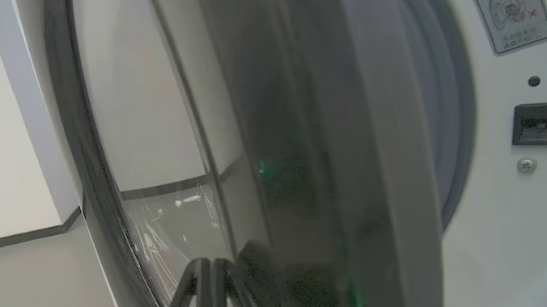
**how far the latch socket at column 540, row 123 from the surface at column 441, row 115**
0.043 meters

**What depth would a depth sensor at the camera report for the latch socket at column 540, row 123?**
0.215 meters

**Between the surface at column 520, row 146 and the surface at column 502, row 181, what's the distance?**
0.021 meters

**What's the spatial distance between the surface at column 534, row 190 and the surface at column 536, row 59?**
0.065 meters

